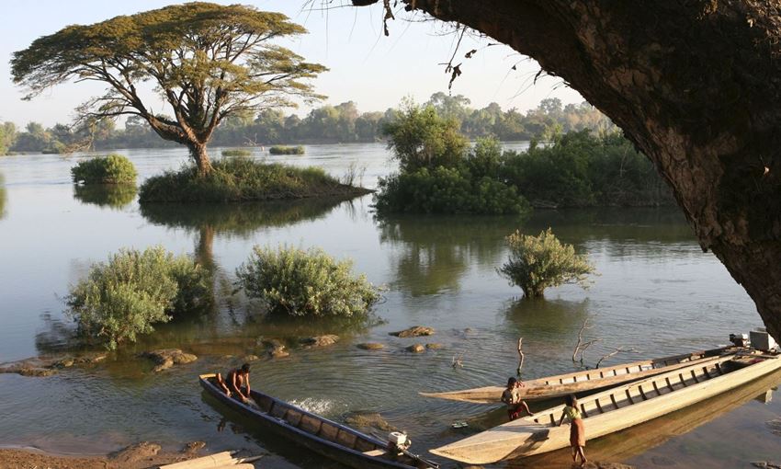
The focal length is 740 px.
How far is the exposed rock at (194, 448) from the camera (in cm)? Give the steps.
Endpoints: (182, 449), (205, 445)
Physical size ≈ 35.6 cm
Apparent size = √((205 - 182)² + (449 - 445)²) = 23 px
Depth = focal length × physical size / apparent size = 740 × 35.6 / 23 = 1145.4 cm
